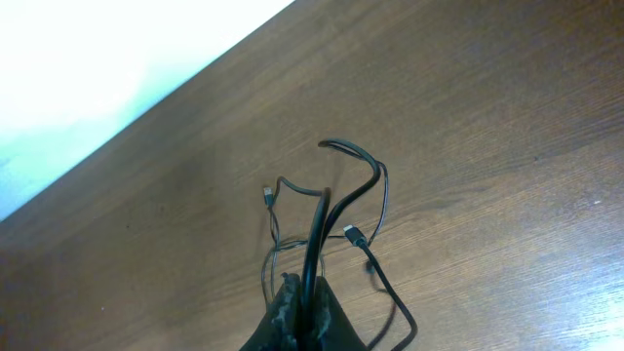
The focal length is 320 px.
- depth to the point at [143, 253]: 63 cm.
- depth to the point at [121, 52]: 52 cm.
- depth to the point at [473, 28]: 44 cm.
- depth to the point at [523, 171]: 40 cm.
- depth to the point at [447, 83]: 44 cm.
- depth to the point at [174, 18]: 50 cm.
